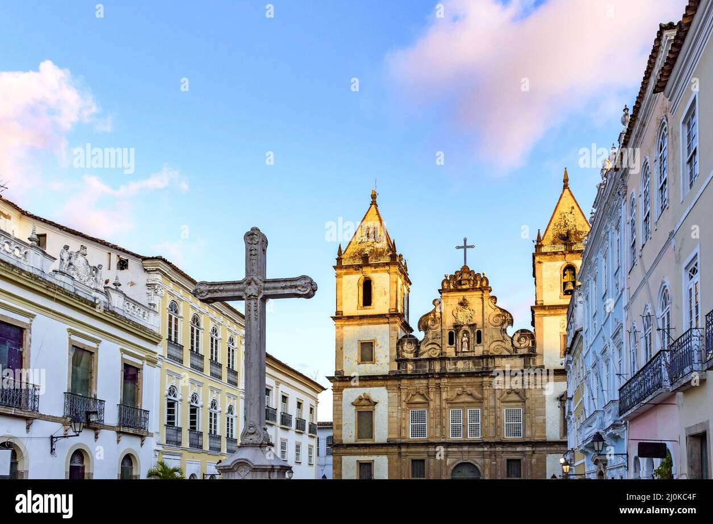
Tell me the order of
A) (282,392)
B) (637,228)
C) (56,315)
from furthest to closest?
(282,392), (56,315), (637,228)

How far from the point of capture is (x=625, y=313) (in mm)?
20980

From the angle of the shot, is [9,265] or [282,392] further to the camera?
[282,392]

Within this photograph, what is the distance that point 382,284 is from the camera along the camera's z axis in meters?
54.9

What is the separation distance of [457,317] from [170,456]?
27.2 metres

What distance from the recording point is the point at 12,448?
20.9 m

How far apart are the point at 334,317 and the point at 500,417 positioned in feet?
39.5

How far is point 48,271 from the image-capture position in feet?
75.7

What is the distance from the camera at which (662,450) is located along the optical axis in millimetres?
14993

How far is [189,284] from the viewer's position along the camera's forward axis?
32.7m

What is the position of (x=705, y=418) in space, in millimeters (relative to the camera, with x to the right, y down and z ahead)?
(5198, 2329, 13060)

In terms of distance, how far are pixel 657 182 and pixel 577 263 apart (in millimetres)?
35765

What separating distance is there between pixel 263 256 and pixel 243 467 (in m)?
3.37

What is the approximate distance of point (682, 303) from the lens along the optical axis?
14727mm

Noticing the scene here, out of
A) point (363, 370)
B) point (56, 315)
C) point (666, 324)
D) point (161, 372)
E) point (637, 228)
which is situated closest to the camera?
point (666, 324)

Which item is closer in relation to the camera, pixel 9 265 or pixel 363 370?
pixel 9 265

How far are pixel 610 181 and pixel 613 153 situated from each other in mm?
1027

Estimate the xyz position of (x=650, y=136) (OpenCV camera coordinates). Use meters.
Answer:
(5.96, -2.55, 17.76)

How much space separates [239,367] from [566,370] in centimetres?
1889

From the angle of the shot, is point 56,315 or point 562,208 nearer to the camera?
point 56,315

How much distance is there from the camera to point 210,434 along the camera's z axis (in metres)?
34.4

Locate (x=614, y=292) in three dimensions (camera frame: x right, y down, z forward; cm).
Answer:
(680, 81, 2315)

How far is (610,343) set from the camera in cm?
2375
